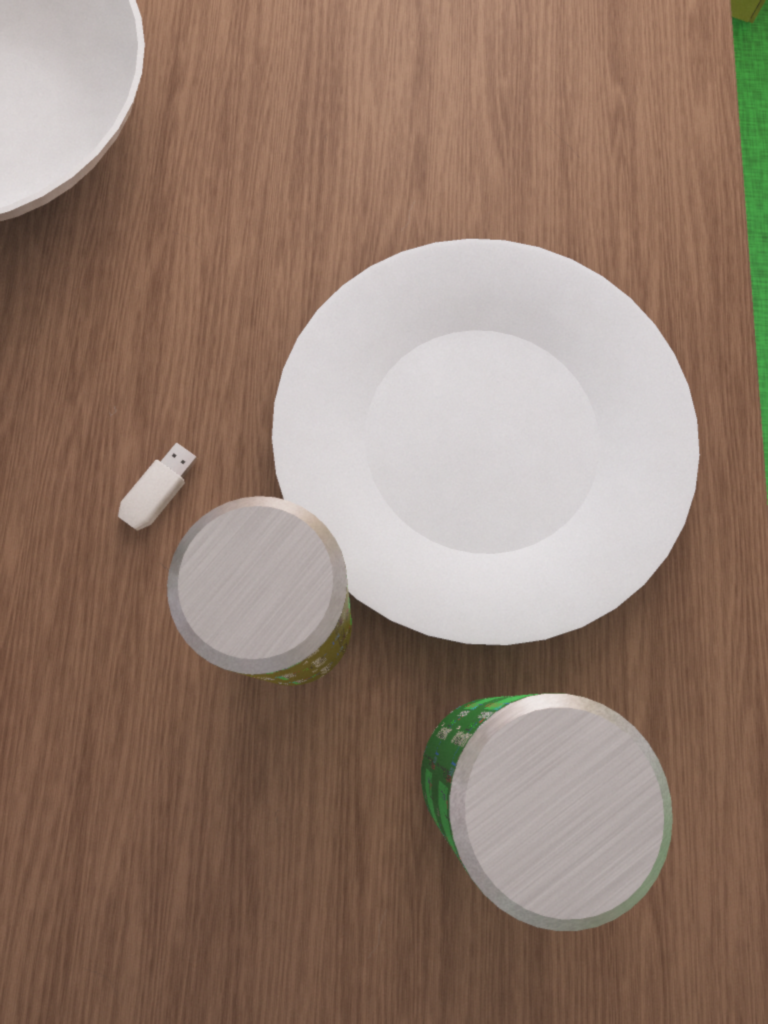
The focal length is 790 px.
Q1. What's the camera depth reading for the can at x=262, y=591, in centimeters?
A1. 23.0 centimetres

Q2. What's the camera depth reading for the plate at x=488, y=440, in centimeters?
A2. 38.1 centimetres

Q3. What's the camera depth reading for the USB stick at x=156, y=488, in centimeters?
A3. 36.6 centimetres

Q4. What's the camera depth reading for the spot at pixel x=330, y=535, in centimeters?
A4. 23.8 centimetres

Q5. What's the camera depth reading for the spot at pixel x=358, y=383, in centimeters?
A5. 38.2 centimetres

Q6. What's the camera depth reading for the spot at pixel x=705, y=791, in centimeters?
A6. 34.9 centimetres

